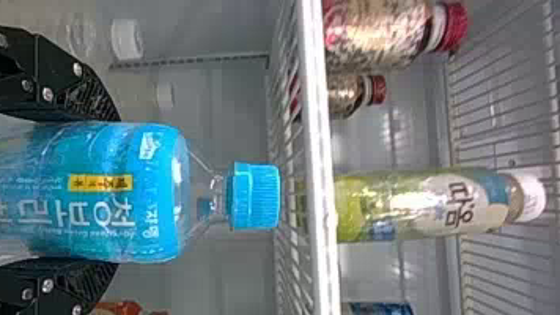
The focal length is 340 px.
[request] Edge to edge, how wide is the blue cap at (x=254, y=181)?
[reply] roughly 1.0 inches
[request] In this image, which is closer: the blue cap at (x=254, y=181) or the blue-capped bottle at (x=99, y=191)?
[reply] the blue-capped bottle
